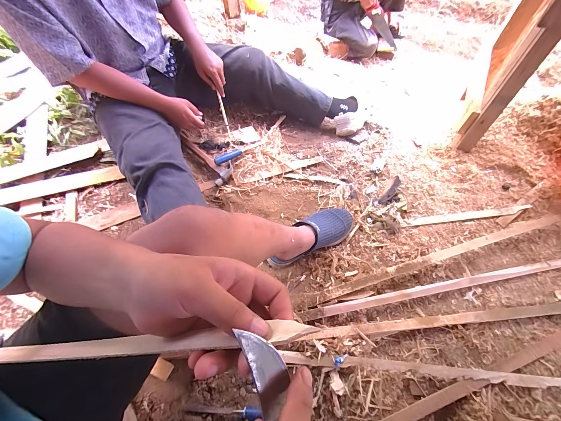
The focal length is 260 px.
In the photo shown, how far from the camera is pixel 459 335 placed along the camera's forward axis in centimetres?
59.5

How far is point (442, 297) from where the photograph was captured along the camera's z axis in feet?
2.141

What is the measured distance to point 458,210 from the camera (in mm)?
802

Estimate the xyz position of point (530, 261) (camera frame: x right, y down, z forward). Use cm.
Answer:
(68.2, 13.8, 70.6)

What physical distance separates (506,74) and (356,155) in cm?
46.1

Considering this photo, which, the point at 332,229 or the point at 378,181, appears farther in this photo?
the point at 378,181

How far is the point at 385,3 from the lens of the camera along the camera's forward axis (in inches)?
79.97

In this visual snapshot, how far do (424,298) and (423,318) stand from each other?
61 mm

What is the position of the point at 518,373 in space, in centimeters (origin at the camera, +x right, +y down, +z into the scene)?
(50.5, 34.5, 55.0)

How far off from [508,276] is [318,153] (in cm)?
65.4

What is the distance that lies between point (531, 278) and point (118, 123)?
1.210 metres

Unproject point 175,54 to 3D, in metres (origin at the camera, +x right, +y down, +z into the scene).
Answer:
(-0.380, -0.564, 0.933)

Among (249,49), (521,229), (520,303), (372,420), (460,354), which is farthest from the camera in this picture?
(249,49)

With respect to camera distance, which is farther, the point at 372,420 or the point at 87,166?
the point at 87,166

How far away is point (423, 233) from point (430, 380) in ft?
1.234

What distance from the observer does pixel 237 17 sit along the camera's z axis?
152.4 cm

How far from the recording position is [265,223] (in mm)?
484

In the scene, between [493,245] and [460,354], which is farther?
[493,245]

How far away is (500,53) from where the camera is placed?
1.085m

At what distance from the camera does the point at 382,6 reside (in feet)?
6.734

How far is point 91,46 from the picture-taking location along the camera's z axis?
2.534 feet

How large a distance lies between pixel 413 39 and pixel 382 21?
33.5 centimetres

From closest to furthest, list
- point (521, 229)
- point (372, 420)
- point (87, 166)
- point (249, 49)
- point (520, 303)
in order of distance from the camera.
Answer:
point (372, 420) → point (520, 303) → point (521, 229) → point (87, 166) → point (249, 49)
